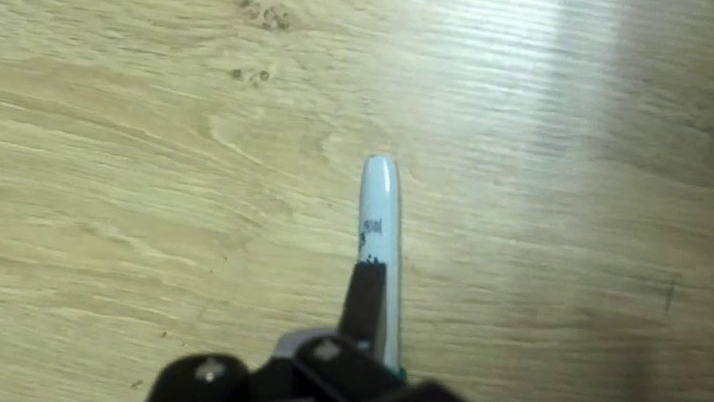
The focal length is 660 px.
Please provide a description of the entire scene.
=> A dark robotic gripper extends from the bottom of the image over a light, wood-grained surface. A white marker with dark printing lies beneath or against one of its fingers. The rest of the surface is bare, with a bright reflection towards the upper right.
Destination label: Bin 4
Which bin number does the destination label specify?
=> Bin 4
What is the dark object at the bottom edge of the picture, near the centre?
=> It is part of a robotic gripper.
So how far away from us is the marker at (x=380, y=210) in this picture? (in cm)
=> 26.3
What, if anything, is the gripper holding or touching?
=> A white marker
